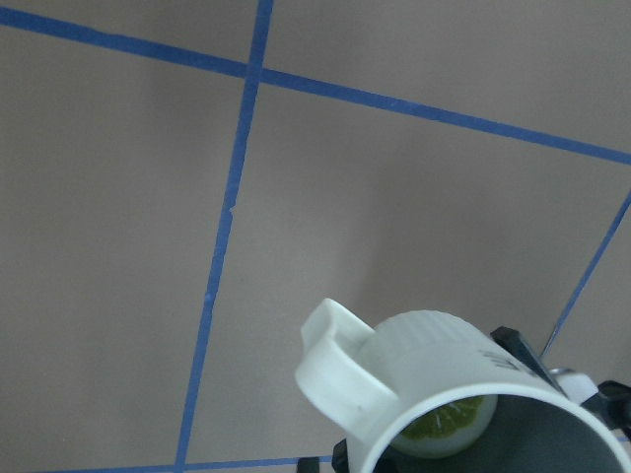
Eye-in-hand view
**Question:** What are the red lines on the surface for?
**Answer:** The lines on the surface are blue, not red, and the photo doesn't show what they're for.

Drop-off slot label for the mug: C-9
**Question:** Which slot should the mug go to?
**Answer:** C-9

**Question:** So how far away from us is pixel [175, 27] in this picture?
**Answer:** 288 mm

**Question:** The yellow-green lemon @ [449, 425] closer than 300 mm to the lens?
**Answer:** Yep

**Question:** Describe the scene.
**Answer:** A white mug with a handle is tilted close to the camera, with a rounded yellow-green object inside it. Black gripper parts are partly visible near the mug. Behind it is a plain greyish-beige surface crossed by blue lines.

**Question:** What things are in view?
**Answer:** Mug, yellow-green object, black gripper parts, blue-lined surface

